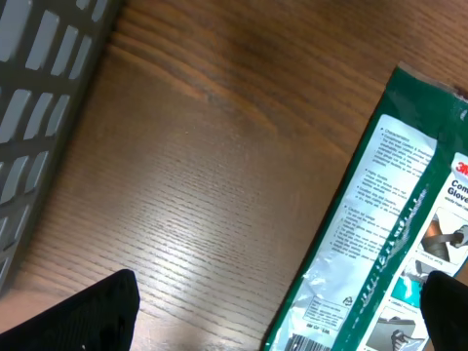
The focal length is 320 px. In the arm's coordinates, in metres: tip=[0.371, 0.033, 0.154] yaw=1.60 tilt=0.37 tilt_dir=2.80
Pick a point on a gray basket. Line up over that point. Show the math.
Gray basket: pixel (33, 39)
Spot straight below the gripper: (248, 196)
Error right in the image ≈ -0.097 m
Error up in the image ≈ 0.087 m
Image right, in the arm's axes = (cos(yaw), sin(yaw)) = (cos(1.60), sin(1.60)) = (-0.029, 1.000)
Image up, in the arm's axes = (-sin(yaw), cos(yaw)) = (-1.000, -0.029)
Move = error right · image right + error up · image up = -0.097 · (-0.029, 1.000) + 0.087 · (-1.000, -0.029) = (-0.084, -0.100) m
New position = tip + move = (0.371, 0.033) + (-0.084, -0.100) = (0.287, -0.067) m
Distance to move = √((-0.084)² + (-0.100)²) = 0.131 m
Lined up to begin with (within 0.02 m)? 0.131 ≥ 0.02, so no
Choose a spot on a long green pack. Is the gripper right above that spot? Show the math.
Long green pack: pixel (441, 155)
Spot straight below the gripper: (248, 196)
Error right in the image ≈ 0.153 m
Error up in the image ≈ 0.035 m
Image right, in the arm's axes = (cos(yaw), sin(yaw)) = (cos(1.60), sin(1.60)) = (-0.029, 1.000)
Image up, in the arm's axes = (-sin(yaw), cos(yaw)) = (-1.000, -0.029)
Move = error right · image right + error up · image up = 0.153 · (-0.029, 1.000) + 0.035 · (-1.000, -0.029) = (-0.039, 0.152) m
New position = tip + move = (0.371, 0.033) + (-0.039, 0.152) = (0.332, 0.185) m
Distance to move = √((-0.039)² + 0.152²) = 0.157 m
Lined up (within 0.02 m)? 0.157 ≥ 0.02, so no
